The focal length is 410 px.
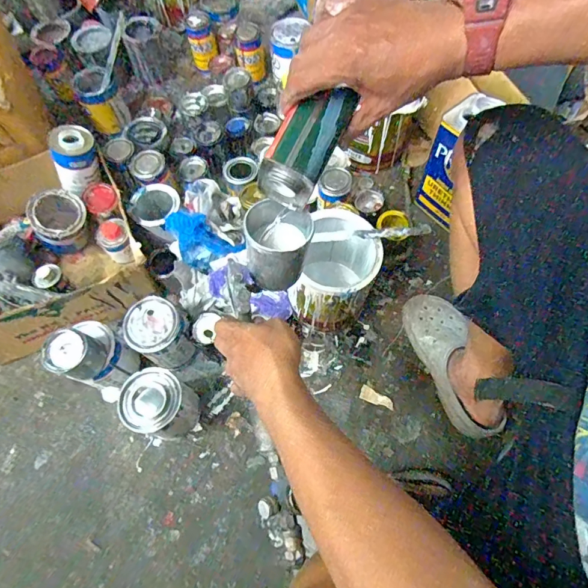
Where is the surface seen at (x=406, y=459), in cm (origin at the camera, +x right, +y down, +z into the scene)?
(20.2, 29.8, 74.0)

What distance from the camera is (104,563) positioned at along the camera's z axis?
2.299ft

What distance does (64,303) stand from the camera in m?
0.768

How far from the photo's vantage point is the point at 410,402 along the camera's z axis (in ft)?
2.582

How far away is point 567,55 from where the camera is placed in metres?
0.314

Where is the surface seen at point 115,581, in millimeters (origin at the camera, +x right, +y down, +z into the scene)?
(-299, 481, 689)

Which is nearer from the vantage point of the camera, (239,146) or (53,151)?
(53,151)

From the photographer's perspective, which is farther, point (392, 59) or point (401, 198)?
point (401, 198)

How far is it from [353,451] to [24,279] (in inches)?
30.56

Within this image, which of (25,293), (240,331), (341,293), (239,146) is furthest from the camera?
(239,146)

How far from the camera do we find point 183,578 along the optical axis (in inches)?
27.08

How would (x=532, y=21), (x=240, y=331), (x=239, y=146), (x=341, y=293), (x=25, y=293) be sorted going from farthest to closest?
(x=239, y=146) → (x=25, y=293) → (x=341, y=293) → (x=240, y=331) → (x=532, y=21)

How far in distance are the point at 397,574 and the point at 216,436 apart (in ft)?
1.895

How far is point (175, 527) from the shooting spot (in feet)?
2.364

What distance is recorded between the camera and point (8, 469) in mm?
770

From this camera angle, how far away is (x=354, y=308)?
87.3 cm

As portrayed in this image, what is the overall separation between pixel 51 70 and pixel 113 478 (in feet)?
3.329

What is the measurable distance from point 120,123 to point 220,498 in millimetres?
939

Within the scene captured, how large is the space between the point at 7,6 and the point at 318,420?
137.5cm

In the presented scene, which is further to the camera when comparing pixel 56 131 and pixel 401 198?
pixel 401 198

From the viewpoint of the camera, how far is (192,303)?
0.844 meters

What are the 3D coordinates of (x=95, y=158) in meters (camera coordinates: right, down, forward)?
(-0.412, -0.282, 0.855)

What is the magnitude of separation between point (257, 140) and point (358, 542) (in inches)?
36.08
